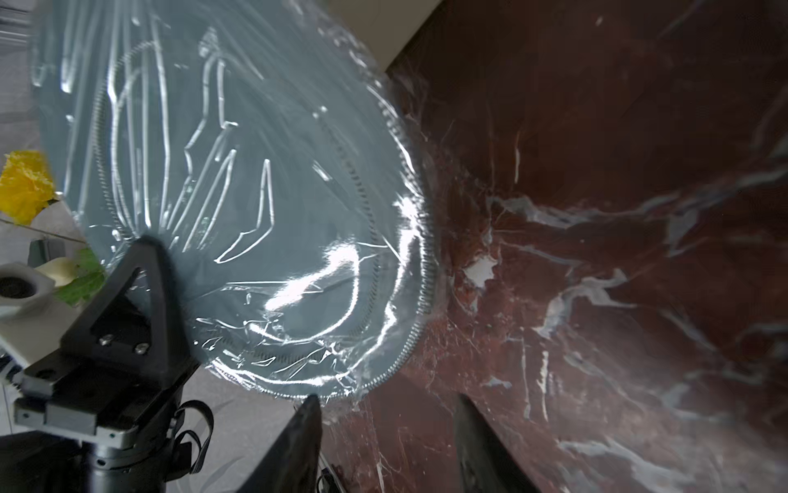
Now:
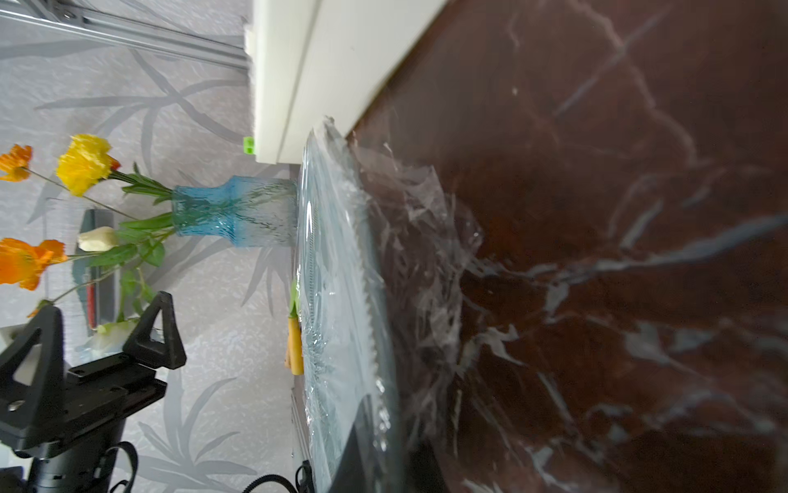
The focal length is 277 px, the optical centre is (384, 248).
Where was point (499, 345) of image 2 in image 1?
[600, 294]
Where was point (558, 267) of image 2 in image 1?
[681, 195]
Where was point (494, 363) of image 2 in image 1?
[594, 313]
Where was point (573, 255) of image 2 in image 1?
[703, 178]
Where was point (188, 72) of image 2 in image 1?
hidden
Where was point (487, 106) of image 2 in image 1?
[559, 46]
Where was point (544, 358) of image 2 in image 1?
[667, 293]
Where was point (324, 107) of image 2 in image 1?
hidden
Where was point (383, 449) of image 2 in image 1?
moved
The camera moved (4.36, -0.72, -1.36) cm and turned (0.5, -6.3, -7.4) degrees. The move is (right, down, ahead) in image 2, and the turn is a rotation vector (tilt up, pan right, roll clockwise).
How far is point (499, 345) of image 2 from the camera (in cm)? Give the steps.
In image 1: (600, 294)
Lens distortion: small
Without the rotation = (600, 294) rotated by (-0.5, 6.3, 7.4) degrees = (645, 334)
Parallax in x = 645 - 499 = 146 px
Pixels from centre = 645 - 384 = 261 px
Depth = (focal length * move right - pixels from centre * move ahead) / parallax = (277 * 4.36 - 261 * (-1.36)) / 146 = (1207.72 - (-354.96)) / 146 = 1562.68 / 146 = 10.7 cm
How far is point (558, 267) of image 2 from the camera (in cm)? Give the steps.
In image 1: (681, 195)
Lens distortion: small
Without the rotation = (681, 195) rotated by (-0.5, 6.3, 7.4) degrees = (760, 236)
Parallax in x = 760 - 558 = 202 px
Pixels from centre = 760 - 384 = 376 px
Depth = (focal length * move right - pixels from centre * move ahead) / parallax = (277 * 4.36 - 376 * (-1.36)) / 202 = (1207.72 - (-511.36)) / 202 = 1719.08 / 202 = 8.5 cm
